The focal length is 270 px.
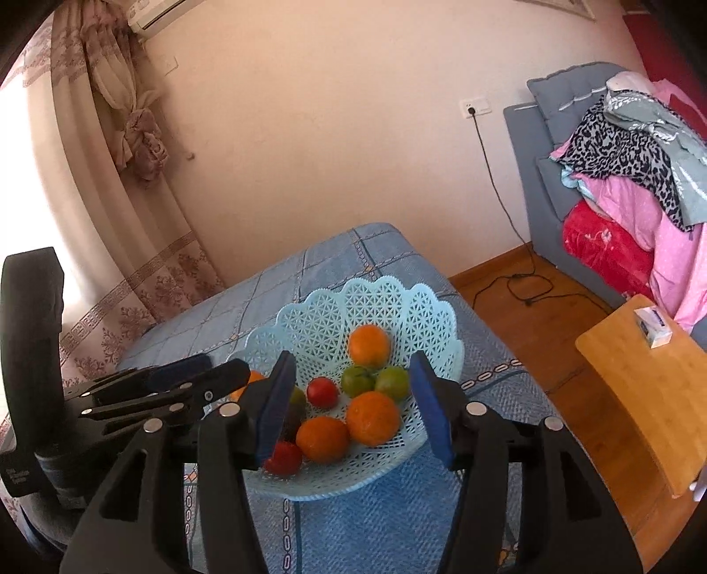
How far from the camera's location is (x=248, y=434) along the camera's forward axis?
0.069 meters

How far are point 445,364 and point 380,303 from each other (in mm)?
104

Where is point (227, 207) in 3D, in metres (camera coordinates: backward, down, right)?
(-1.177, -0.399, -0.591)

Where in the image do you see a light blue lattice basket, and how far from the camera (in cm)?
(336, 309), 28.9 cm

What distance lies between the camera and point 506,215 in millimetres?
1296

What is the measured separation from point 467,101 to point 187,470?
5.167 feet

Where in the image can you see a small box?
(654, 327)

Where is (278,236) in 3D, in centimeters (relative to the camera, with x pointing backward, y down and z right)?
(-127.0, -25.7, -34.9)

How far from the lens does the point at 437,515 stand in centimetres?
11.3

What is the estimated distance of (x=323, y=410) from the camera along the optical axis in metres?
0.219

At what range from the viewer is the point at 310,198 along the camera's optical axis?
3.939 ft

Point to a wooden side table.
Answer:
[641,398]

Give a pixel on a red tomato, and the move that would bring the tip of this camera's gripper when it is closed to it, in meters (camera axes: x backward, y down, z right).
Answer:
[283, 457], offset (-0.022, 0.074, -0.045)

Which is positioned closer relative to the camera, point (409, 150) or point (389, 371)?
point (389, 371)

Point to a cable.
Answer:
(512,280)

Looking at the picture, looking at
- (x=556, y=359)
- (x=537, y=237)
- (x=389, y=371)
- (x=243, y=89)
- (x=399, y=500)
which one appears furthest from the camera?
(x=537, y=237)

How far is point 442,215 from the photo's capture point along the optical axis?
4.201 ft

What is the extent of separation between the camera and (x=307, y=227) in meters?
1.261

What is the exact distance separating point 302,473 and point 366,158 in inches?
48.17

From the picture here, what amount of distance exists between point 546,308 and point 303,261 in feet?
3.720

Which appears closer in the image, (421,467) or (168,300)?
(421,467)

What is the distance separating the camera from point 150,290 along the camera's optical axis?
823mm
